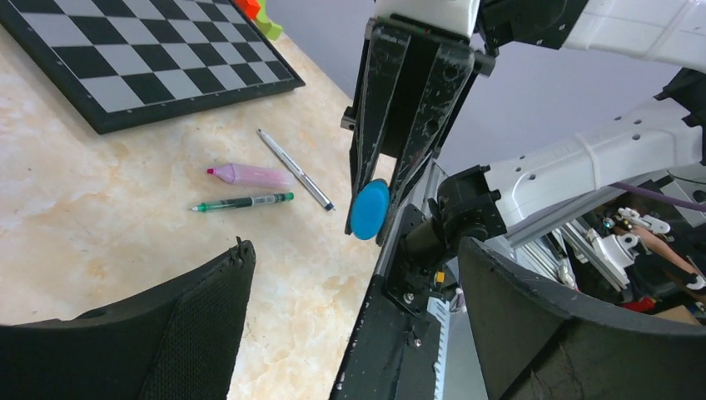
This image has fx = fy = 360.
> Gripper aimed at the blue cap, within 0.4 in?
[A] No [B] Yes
A
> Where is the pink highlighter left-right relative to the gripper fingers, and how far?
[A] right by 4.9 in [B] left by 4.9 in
B
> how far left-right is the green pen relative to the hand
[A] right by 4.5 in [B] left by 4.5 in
B
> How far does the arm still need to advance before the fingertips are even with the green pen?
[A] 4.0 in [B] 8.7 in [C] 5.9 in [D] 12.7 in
C
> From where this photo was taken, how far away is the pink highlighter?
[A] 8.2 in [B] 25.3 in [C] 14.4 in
C
